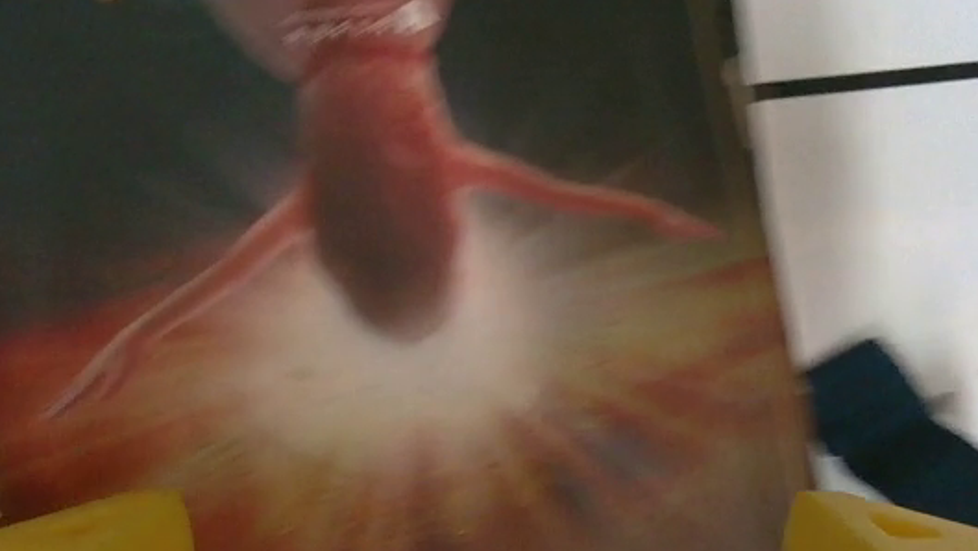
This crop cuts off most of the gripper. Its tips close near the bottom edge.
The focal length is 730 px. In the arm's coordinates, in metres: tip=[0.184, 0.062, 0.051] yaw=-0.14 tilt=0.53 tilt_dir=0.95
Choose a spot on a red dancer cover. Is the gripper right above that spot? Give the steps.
Red dancer cover: pixel (389, 274)
Spot straight below the gripper: (441, 465)
Gap right in the image ≈ -0.009 m
Gap up in the image ≈ 0.032 m
Image right, in the arm's axes = (cos(yaw), sin(yaw)) = (cos(-0.14), sin(-0.14)) = (0.990, -0.140)
Image up, in the arm's axes = (-sin(yaw), cos(yaw)) = (0.140, 0.990)
Move = gap right × image right + gap up × image up = -0.009 × (0.990, -0.140) + 0.032 × (0.140, 0.990) = (-0.004, 0.033) m
Goal = tip + move = (0.184, 0.062) + (-0.004, 0.033) = (0.180, 0.095) m
Length of the move = √((-0.004)² + 0.033²) = 0.033 m
Lined up (within 0.02 m)? 0.033 ≥ 0.02, so no
